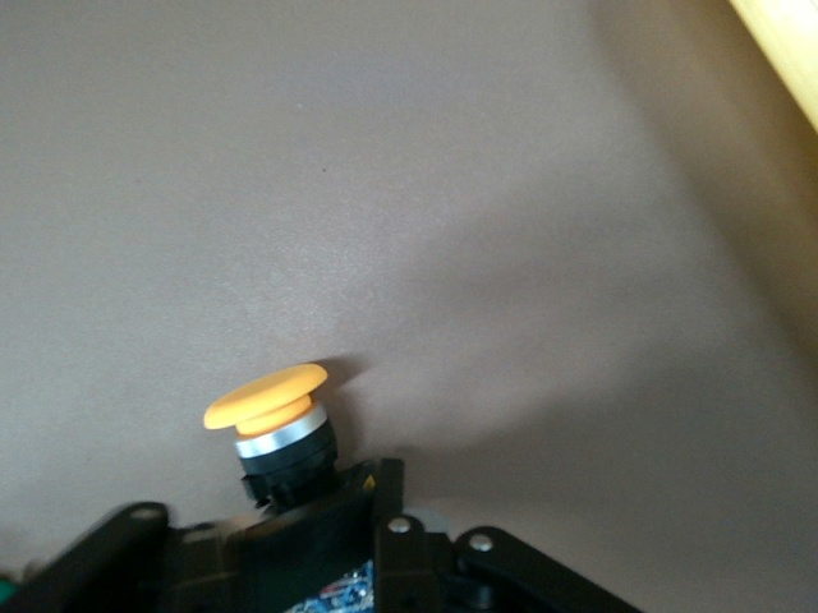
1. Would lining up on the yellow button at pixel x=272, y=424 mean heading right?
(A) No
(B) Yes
(A)
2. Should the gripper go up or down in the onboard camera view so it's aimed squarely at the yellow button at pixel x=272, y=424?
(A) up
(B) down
(A)
